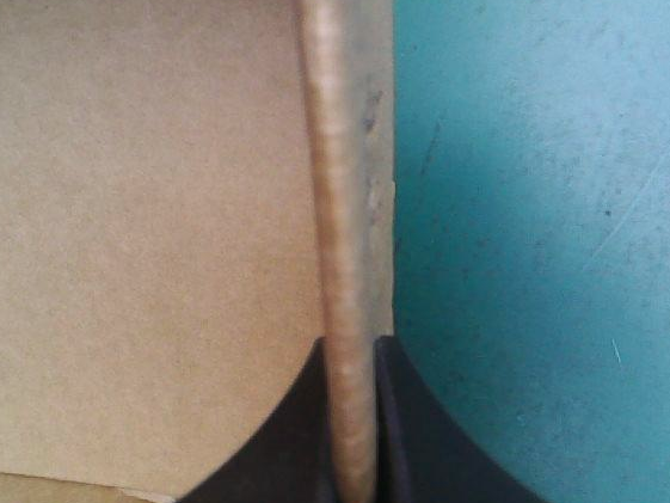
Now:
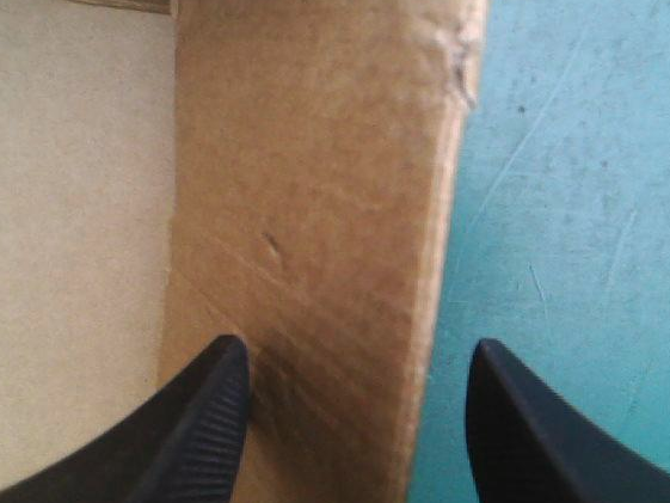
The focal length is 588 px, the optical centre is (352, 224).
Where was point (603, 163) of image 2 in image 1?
out of view
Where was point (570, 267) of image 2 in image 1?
[645, 343]
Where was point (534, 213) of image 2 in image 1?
[615, 294]
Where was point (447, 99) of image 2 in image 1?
moved
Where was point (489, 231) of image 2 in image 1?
[576, 304]
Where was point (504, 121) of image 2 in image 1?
[593, 220]
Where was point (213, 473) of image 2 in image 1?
on the gripper
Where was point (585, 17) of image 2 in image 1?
[663, 149]
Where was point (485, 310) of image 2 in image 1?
[569, 368]
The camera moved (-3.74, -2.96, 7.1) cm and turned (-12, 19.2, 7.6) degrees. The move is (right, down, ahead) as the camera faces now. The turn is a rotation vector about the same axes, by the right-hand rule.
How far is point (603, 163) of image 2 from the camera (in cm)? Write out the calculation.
Match in image 1: out of view, so can't triangulate
Depth ≈ 18.5 cm
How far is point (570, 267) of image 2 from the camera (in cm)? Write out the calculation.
Match in image 1: (645, 343)
Lens distortion: small
Corrected for the turn = (645, 343) rotated by (12, -19.2, -7.6) degrees = (429, 189)
Disparity in x = 429 - 570 = -141 px
Pixels from centre = 429 - 352 = 77 px
Depth = (focal length · move right - pixels from centre · move ahead) / disparity = (588 · (-3.74) - 77 · 7.1) / (-141) = (-2199.12 - 546.7) / (-141) = -2745.82 / (-141) = 19.5 cm
